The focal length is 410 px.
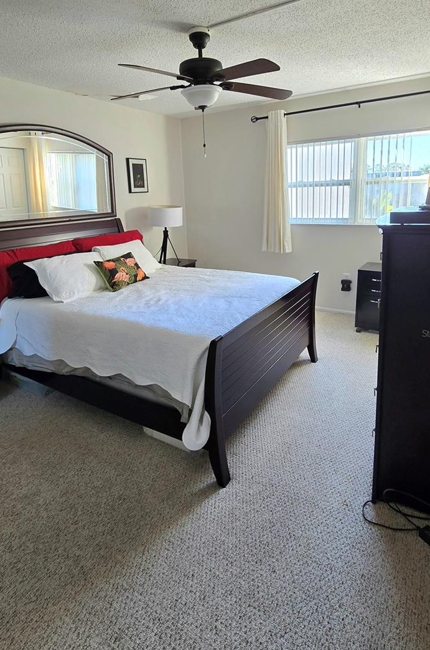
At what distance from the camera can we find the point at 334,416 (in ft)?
9.07

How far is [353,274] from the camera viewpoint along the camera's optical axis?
4649 millimetres

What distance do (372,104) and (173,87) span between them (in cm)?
263

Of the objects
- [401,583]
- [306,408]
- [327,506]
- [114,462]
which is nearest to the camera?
[401,583]

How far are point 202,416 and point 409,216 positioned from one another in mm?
1315

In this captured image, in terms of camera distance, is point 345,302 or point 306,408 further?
point 345,302

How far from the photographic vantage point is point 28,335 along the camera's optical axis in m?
2.93

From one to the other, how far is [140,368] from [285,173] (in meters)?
3.30

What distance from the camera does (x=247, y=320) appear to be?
7.72 feet

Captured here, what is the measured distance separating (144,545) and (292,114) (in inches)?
177

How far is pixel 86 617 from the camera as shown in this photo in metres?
1.48

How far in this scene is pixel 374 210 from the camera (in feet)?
14.4

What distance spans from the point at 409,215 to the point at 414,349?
564 mm

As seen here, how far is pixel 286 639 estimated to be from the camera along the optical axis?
1383 millimetres

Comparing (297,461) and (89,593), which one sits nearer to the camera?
(89,593)

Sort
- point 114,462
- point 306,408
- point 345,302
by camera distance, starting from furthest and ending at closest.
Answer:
point 345,302
point 306,408
point 114,462

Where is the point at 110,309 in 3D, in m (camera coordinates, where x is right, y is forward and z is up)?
(-0.70, 2.74, 0.10)

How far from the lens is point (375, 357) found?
3651mm

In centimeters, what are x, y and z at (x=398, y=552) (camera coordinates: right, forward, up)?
(78, 170, -96)

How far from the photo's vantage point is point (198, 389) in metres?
2.07

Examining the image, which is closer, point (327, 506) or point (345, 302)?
point (327, 506)

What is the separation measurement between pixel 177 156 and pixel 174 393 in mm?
4214

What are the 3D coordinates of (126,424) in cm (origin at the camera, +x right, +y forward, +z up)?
(-60, 275, -68)
